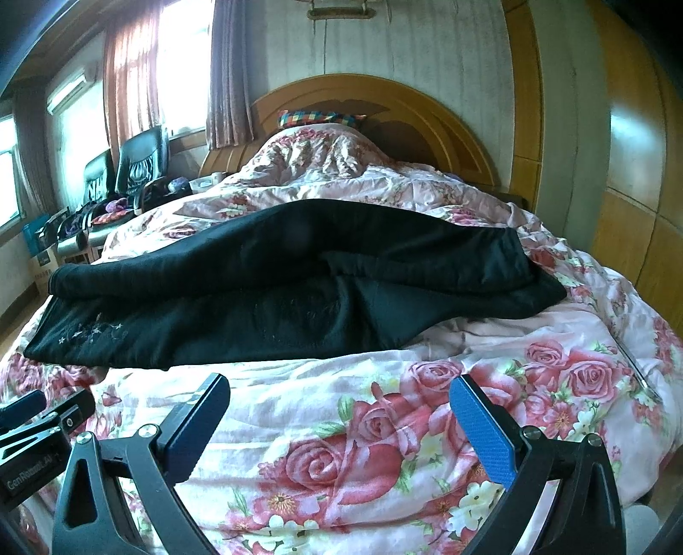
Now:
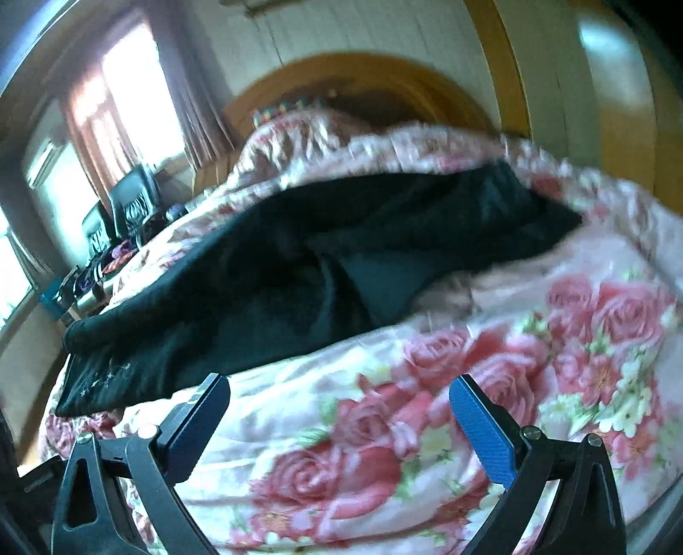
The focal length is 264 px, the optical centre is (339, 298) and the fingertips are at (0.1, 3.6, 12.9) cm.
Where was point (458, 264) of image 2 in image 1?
[459, 310]
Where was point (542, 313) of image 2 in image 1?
[521, 363]
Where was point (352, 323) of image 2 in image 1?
[362, 341]
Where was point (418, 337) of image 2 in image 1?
[421, 362]
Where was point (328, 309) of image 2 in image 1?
[342, 324]
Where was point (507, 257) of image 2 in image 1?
[499, 314]
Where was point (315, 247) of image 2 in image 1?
[333, 264]
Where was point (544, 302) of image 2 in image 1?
[523, 355]
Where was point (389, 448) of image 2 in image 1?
[394, 447]
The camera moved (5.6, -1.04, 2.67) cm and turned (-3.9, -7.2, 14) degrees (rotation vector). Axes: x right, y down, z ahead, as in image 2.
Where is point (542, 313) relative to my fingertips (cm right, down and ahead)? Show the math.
Match in image 1: (521, 363)
Lens distortion: too large to triangulate
Depth ≈ 16.7 cm
Right of the camera ≈ 16.6 cm
Down from the camera ≈ 1.2 cm
From the fingertips = (right, down, depth) - fingertips = (16.6, 1.2, 16.7) - (0.1, 3.6, 12.9) = (16.5, -2.4, 3.8) cm
Between the fingers? no
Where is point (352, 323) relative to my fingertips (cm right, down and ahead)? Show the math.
Match in image 1: (362, 341)
Lens distortion: small
Corrected for the turn = (362, 341) rotated by (3.9, 7.2, -14) degrees = (403, 313)
Shift in x = 403 - 352 = 51 px
Pixels from centre = 403 - 339 = 64 px
Depth = (focal length · move right - pixels from centre · move ahead) / shift = (264 · 5.6 - 64 · 2.67) / 51 = (1478.4 - 170.88) / 51 = 1307.52 / 51 = 25.6 cm
Right of the camera = (x - centre x) · depth / focal length = (352 - 339) · 25.6 / 264 = 1.3 cm
Down from the camera = (y - centre y) · depth / focal length = (323 - 298) · 25.6 / 264 = 2.4 cm
From the fingertips = (right, down, depth) - fingertips = (1.3, 2.4, 25.6) - (0.1, 3.6, 12.9) = (1.2, -1.2, 12.7) cm
Between the fingers? no
